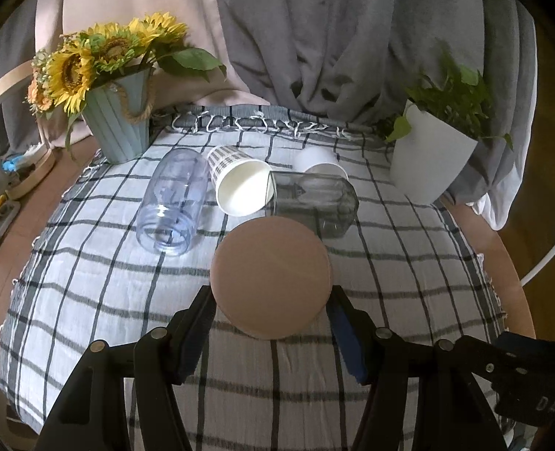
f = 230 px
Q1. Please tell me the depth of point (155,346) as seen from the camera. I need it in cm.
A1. 6.1 cm

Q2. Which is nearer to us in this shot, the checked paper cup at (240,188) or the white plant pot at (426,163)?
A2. The checked paper cup

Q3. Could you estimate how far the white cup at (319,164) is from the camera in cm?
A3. 25.4 cm

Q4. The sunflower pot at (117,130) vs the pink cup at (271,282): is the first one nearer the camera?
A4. No

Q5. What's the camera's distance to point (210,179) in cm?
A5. 28.6 cm

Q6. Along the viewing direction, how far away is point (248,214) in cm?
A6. 27.3 cm

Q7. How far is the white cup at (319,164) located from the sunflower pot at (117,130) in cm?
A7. 32.3 cm

